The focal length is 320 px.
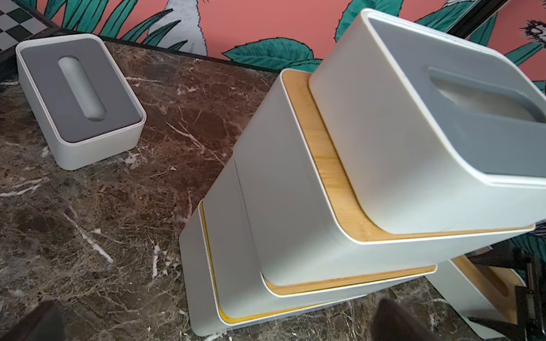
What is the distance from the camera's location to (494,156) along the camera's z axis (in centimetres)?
17.9

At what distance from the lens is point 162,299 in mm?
385

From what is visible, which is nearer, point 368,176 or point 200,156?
point 368,176

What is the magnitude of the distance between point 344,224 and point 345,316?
371mm

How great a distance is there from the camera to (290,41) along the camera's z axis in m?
0.734

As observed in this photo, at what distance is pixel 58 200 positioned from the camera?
1.206 feet

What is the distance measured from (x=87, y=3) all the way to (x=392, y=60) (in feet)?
1.817

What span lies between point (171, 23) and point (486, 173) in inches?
23.17

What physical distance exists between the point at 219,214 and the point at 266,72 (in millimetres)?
477

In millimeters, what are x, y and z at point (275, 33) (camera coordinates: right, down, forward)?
(1, -287, 699)

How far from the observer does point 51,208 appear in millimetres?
359

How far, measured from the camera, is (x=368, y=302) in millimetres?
550

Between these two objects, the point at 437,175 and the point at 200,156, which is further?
the point at 200,156

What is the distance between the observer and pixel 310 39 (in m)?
0.746

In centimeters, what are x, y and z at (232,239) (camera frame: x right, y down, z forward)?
(-4.1, 5.9, 30.1)

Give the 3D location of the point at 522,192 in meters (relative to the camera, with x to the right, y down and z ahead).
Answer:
(0.123, 0.009, 0.190)

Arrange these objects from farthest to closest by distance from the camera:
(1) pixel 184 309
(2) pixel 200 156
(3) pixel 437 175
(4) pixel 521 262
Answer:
(4) pixel 521 262 > (2) pixel 200 156 > (1) pixel 184 309 > (3) pixel 437 175

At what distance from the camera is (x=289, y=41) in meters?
0.729

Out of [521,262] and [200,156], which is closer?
[200,156]

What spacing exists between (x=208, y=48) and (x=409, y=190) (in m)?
0.595

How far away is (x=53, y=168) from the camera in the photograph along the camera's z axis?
0.381 meters

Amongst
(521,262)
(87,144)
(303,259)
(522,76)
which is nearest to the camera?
(303,259)

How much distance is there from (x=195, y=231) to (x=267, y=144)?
17.5cm
